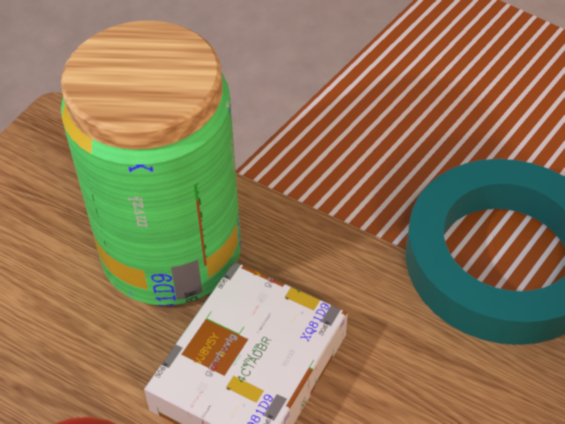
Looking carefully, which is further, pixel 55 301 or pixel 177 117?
pixel 55 301

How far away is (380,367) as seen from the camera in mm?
537

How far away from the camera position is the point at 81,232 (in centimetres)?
59.6

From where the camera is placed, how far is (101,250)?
0.544 metres

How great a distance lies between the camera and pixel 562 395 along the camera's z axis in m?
0.525

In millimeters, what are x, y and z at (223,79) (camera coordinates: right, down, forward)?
(-29, -66, 494)

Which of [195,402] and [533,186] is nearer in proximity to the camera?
[195,402]

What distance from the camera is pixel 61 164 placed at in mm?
630

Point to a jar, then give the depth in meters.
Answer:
(154,158), 0.461 meters

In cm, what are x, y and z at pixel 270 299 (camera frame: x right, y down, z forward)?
(-0.6, 4.7, 53.5)

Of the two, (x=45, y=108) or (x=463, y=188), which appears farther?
(x=45, y=108)

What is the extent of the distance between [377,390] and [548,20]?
164.4cm

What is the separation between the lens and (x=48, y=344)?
54.8cm

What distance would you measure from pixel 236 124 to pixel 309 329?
53.12 inches

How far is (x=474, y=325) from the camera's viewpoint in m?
0.540

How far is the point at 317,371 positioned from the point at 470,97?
244 mm

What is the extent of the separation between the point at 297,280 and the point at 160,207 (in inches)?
4.64

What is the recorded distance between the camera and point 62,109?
0.483 m
